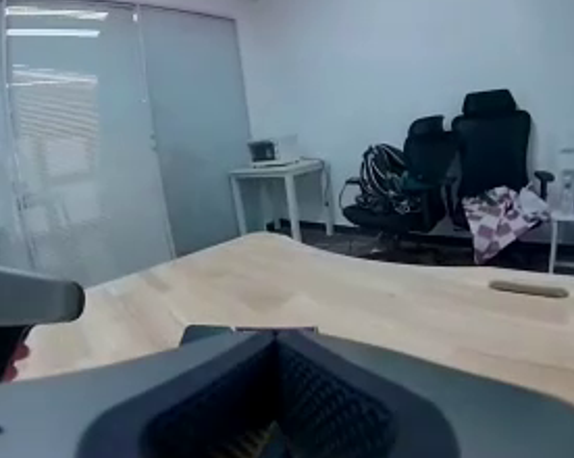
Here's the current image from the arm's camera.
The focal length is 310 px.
Relative to the camera, the point at column 86, row 255 is deeper than the point at column 94, row 294 by 1.68 m.
The point at column 92, row 125 is at a depth of 2.16 m.
Between the point at column 111, row 121 and the point at column 173, row 140, the nearer to the camera turns out to be the point at column 111, row 121.
The point at column 292, row 1 has a depth from the camera of 2.61 m.
The point at column 173, row 140 and the point at column 111, row 121 sit about 0.59 m from each other.
The point at column 186, row 221 is at a depth of 2.90 m.
In the real scene, the point at column 186, row 221 and the point at column 292, row 1 are separated by 2.42 m, point to point.
A string stretched from the point at column 92, row 125 to the point at column 86, row 255 would measure 1.04 m.
